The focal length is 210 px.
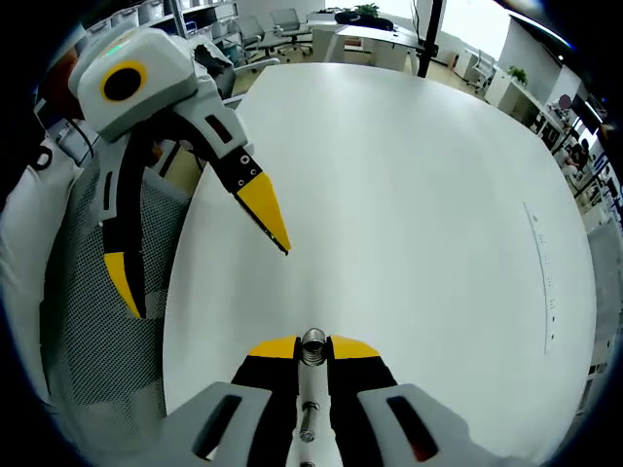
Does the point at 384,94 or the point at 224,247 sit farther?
the point at 384,94

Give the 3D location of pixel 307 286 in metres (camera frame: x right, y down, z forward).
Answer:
(-0.008, 0.045, 0.199)

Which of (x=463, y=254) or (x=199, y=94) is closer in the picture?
(x=199, y=94)

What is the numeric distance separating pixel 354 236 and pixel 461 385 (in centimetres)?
22.4

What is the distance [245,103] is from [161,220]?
0.960 ft

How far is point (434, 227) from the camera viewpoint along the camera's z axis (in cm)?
22.1

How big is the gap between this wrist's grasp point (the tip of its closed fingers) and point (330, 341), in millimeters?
25

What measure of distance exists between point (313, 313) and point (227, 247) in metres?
0.119

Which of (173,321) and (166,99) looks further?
(173,321)

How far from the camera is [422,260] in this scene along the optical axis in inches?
8.08

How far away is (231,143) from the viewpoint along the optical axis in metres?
0.106

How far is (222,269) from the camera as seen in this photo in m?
0.206

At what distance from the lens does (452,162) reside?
10.42 inches

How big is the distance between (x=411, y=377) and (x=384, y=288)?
10.1 centimetres

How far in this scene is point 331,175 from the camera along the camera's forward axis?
0.822 ft

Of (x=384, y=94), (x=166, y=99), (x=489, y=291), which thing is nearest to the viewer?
(x=166, y=99)

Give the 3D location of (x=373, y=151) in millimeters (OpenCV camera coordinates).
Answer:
(84, -130, 268)

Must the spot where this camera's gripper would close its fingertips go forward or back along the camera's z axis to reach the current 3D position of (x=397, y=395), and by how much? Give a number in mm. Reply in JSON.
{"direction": "back", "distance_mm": 77}

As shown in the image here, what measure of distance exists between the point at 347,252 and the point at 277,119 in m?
0.259

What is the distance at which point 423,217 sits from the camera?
22.6 cm

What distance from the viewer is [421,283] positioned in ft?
0.641

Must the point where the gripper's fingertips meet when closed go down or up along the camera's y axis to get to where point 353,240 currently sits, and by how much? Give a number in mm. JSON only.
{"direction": "up", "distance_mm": 62}

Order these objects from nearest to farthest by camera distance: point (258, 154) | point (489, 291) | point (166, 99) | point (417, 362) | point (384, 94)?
point (166, 99) → point (417, 362) → point (489, 291) → point (258, 154) → point (384, 94)

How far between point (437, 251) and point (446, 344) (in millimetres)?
108

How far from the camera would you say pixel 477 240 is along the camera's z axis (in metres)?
0.212

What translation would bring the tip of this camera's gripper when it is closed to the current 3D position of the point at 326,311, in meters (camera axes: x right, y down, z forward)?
(0.007, 0.006, 0.063)

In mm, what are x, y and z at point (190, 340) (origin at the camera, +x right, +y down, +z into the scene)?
(-136, 108, 175)
